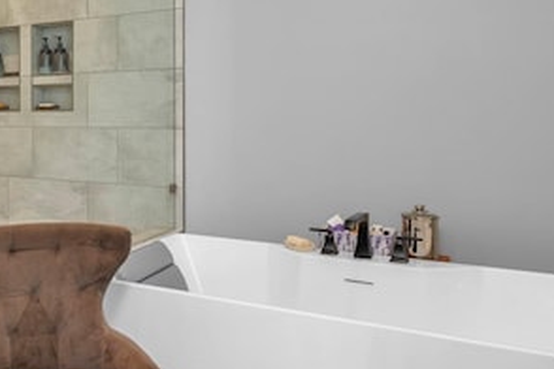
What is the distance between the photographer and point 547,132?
2500mm

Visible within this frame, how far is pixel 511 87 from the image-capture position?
2.52 meters

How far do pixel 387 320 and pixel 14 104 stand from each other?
1.73 meters

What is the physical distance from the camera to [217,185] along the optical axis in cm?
298

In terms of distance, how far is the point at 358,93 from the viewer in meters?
2.71

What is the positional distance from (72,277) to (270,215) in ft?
4.31

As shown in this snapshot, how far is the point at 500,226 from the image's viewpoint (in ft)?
8.55

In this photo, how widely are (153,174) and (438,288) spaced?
1349 millimetres

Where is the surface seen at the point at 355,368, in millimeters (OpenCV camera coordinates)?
(192, 485, 1714)

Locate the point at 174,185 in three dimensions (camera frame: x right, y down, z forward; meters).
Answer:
(-0.54, 0.00, 3.02)

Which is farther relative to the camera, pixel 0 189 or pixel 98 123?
pixel 98 123

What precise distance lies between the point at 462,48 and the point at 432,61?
122 millimetres

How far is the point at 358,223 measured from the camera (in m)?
2.54

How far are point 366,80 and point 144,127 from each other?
105 centimetres

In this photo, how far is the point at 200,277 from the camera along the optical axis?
2624 mm

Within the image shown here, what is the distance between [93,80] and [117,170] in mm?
438

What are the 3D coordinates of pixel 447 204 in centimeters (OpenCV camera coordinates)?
(68, 7, 266)

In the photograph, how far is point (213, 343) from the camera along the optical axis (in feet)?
6.10

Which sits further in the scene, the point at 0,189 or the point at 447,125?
the point at 447,125

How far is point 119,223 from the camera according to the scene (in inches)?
103
